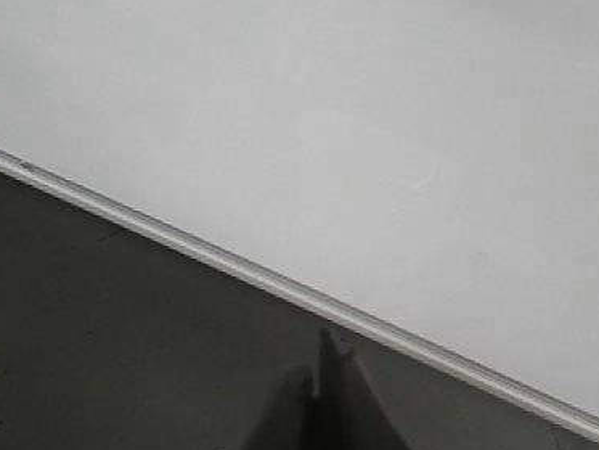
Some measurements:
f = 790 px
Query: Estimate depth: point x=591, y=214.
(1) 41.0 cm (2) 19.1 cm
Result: (1)
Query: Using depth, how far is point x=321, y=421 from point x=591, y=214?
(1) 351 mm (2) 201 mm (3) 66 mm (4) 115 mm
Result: (1)
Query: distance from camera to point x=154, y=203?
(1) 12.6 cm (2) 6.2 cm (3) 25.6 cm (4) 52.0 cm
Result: (4)
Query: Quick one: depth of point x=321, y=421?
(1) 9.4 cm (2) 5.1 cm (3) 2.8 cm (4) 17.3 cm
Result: (1)
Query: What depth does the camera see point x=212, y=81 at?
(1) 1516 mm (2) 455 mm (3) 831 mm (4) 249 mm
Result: (2)
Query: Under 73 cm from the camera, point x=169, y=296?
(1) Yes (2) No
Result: (2)
